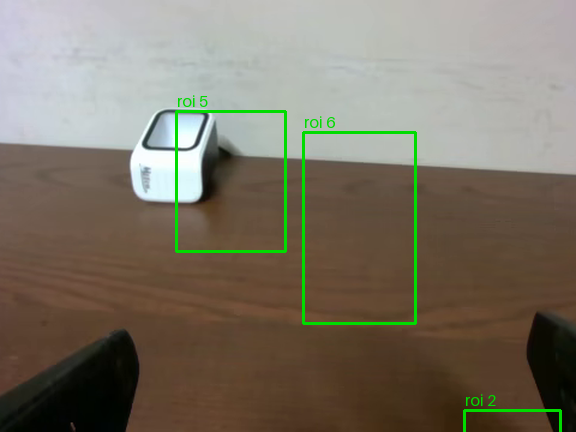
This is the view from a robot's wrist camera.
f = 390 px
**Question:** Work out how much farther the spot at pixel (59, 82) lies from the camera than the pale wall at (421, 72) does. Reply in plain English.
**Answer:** By about 0.092 metres.

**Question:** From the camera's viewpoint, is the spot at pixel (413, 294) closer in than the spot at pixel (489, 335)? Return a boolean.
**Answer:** false

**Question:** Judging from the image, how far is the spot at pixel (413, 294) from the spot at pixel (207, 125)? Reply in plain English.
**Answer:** Around 0.327 metres, point to point.

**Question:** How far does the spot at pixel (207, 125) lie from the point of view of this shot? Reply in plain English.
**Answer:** The camera is 0.506 metres from the spot at pixel (207, 125).

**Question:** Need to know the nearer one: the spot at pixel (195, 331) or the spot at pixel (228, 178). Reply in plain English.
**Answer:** The spot at pixel (195, 331), by the look of it.

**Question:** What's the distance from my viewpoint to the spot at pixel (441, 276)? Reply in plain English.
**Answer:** Looks like 0.373 metres.

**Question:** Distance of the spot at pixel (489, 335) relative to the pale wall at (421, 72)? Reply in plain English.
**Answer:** Straight line: 0.365 metres.

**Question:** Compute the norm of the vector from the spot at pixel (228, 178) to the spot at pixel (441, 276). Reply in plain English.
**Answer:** 0.332 metres or so.

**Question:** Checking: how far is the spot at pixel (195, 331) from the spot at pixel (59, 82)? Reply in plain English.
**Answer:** About 0.487 metres apart.

